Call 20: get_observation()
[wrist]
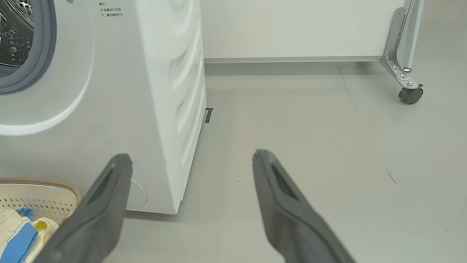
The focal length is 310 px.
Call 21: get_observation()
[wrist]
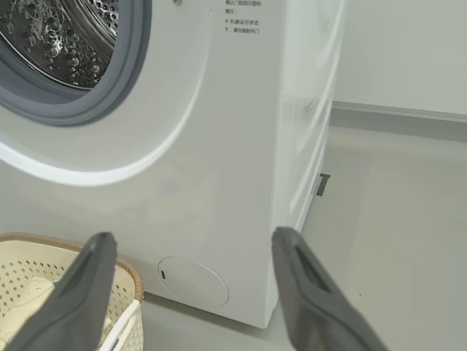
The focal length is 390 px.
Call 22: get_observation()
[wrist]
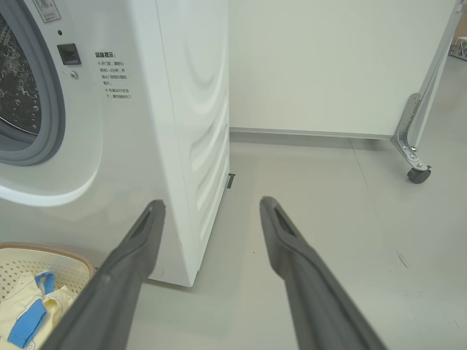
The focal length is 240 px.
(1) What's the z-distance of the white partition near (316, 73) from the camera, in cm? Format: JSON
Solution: {"result_cm": 83.3}
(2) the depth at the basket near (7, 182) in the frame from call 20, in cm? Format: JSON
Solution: {"result_cm": 54.3}
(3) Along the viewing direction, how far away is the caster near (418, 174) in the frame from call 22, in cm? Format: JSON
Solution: {"result_cm": 80.0}
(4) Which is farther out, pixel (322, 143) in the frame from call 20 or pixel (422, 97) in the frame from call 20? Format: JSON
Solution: {"result": "pixel (422, 97) in the frame from call 20"}
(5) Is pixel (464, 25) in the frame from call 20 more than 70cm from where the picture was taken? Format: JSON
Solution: {"result": true}
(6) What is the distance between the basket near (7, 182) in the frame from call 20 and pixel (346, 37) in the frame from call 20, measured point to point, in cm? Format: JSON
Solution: {"result_cm": 104.0}
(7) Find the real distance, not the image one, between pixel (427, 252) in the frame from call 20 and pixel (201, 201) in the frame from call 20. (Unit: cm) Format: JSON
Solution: {"result_cm": 42.4}
